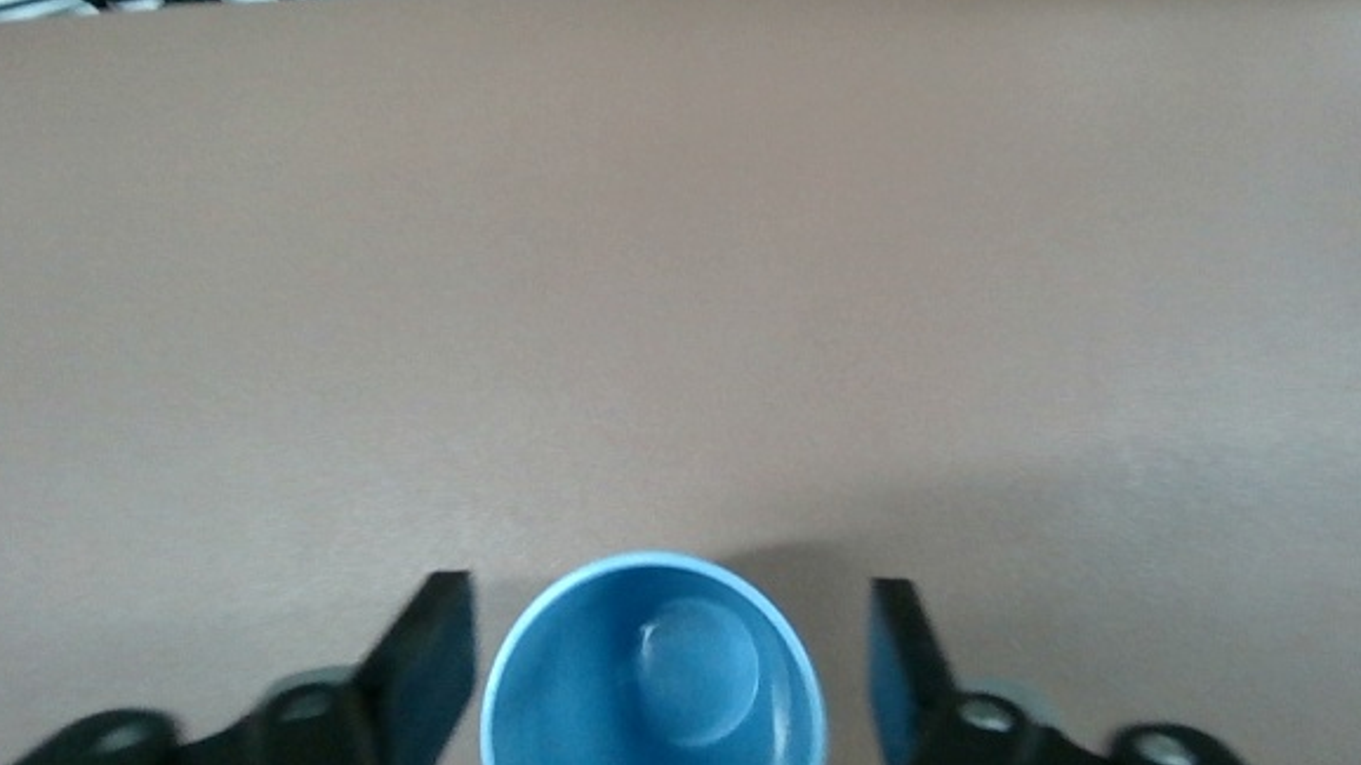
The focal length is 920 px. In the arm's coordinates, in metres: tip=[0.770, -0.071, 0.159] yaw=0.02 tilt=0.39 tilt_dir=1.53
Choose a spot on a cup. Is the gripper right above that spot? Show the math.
Cup: at (655, 704)
Going straight down, the gripper lands at: (690, 618)
Gap right in the picture ≈ -0.012 m
Gap up in the picture ≈ -0.027 m
Picture right, in the arm's axes = (cos(yaw), sin(yaw)) = (cos(0.02), sin(0.02)) = (1.000, 0.020)
Picture up, in the arm's axes = (-sin(yaw), cos(yaw)) = (-0.020, 1.000)
Move = gap right * picture right + gap up * picture up = -0.012 * (1.000, 0.020) + (-0.027) * (-0.020, 1.000) = (-0.011, -0.027) m
Goal = tip + move = (0.770, -0.071) + (-0.011, -0.027) = (0.759, -0.098) m
Length of the move = sqrt((-0.011)^2 + (-0.027)^2) = 0.029 m
Lined up (within 0.02 m)? 0.029 >= 0.02, so no
